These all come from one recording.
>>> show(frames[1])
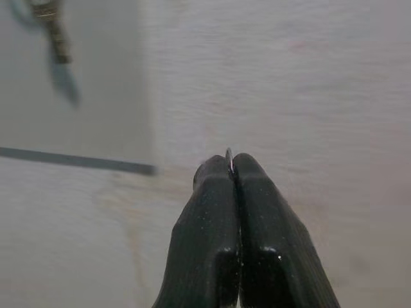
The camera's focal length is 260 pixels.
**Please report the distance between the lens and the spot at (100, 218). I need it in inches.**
8.2in

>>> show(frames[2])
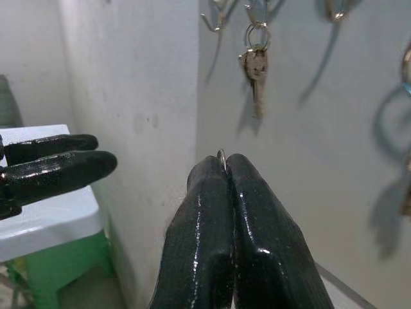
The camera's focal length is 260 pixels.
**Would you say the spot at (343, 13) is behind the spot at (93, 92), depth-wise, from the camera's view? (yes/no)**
no

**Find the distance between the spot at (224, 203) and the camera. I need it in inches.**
2.7in

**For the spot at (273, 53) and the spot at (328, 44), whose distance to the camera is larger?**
the spot at (273, 53)

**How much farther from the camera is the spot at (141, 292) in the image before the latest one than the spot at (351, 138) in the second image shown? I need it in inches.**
3.7in

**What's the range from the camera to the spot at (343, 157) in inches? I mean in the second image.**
5.7in

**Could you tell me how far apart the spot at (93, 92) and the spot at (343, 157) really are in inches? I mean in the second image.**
38.4in

